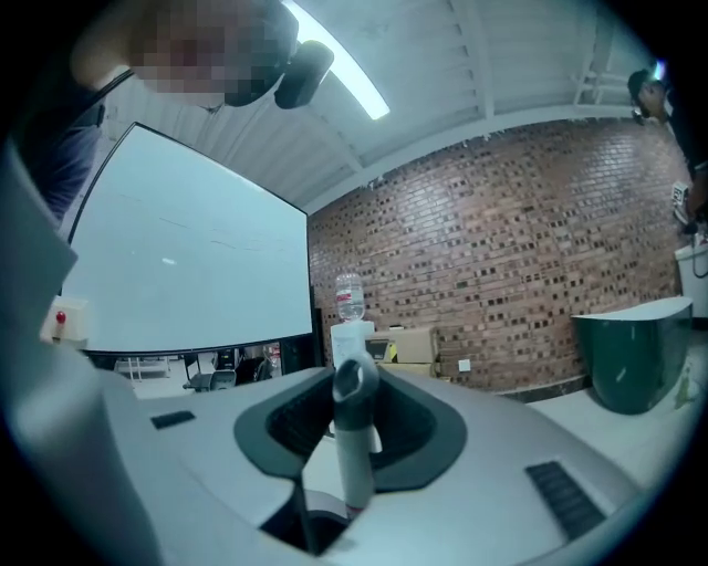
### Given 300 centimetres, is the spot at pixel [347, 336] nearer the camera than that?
yes

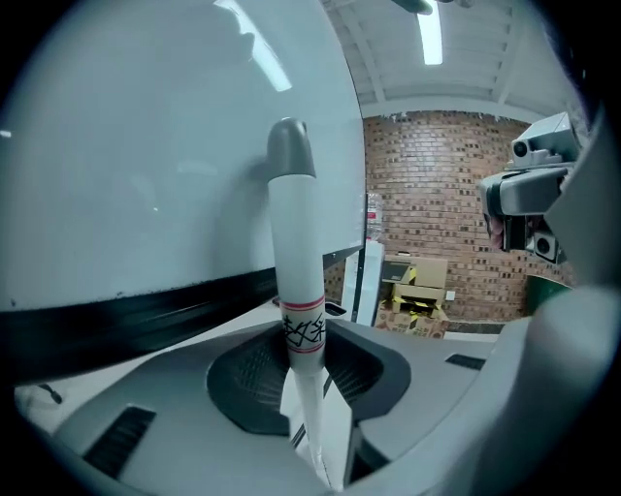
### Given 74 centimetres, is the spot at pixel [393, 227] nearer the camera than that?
no

